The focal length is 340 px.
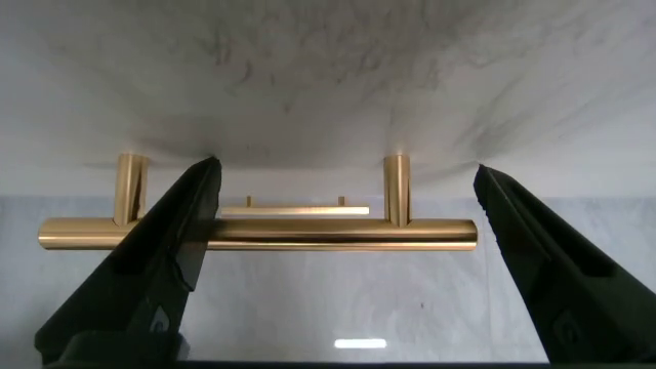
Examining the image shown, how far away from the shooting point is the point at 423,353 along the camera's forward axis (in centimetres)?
50.7

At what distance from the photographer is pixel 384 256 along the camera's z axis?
52.6 cm

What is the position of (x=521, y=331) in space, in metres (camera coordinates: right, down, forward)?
(0.303, 0.228, 0.513)

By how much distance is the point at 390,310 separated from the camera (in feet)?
1.693

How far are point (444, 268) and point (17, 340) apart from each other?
665 mm

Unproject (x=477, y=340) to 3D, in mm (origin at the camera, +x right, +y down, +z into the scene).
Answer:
(232, 240, 510)

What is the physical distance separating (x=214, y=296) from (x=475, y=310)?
40.7 centimetres

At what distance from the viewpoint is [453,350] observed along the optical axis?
50.8 cm

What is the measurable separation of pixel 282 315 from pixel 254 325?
0.045 m

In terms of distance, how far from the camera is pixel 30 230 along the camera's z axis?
0.529 metres

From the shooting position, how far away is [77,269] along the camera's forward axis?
0.519 metres

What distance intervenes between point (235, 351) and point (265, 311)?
0.075m

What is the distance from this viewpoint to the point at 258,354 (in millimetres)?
502

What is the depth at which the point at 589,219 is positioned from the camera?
1.786 feet

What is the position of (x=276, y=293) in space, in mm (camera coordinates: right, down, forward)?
(-79, 169, 517)

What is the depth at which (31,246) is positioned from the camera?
0.524 meters

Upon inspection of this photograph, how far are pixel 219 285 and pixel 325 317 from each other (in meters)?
0.172

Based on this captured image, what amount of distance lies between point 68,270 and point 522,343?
720mm
